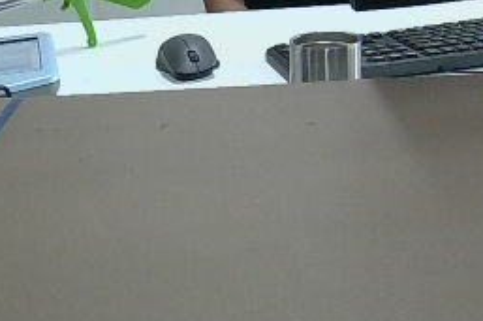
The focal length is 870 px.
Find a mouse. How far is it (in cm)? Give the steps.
Location: (186, 55)
Endpoints: (156, 57), (215, 57)
Size in pixels = 215 − 156 = 59 px
True size ≈ 7.3 cm
Depth = focal length × true size / size in pixels = 870 × 7.3 / 59 = 107.6 cm
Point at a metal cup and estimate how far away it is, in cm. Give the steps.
Location: (320, 55)
Endpoints: (290, 57), (359, 57)
Size in pixels = 359 − 290 = 69 px
True size ≈ 5.4 cm
Depth = focal length × true size / size in pixels = 870 × 5.4 / 69 = 68.1 cm
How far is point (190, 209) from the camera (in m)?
0.479
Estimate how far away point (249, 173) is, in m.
0.516
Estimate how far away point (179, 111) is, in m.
0.629
